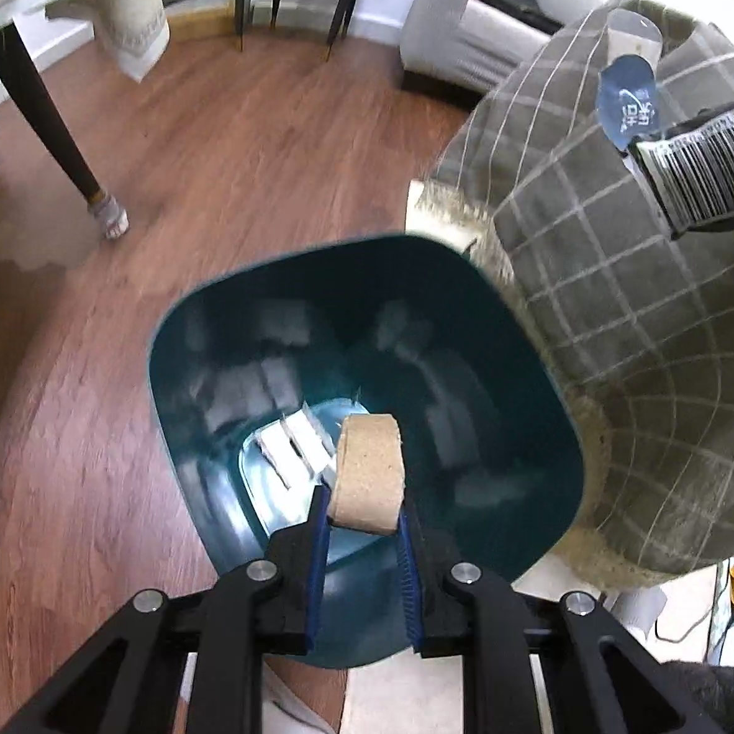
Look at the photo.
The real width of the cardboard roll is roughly 2.0 centimeters.
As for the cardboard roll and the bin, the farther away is the bin.
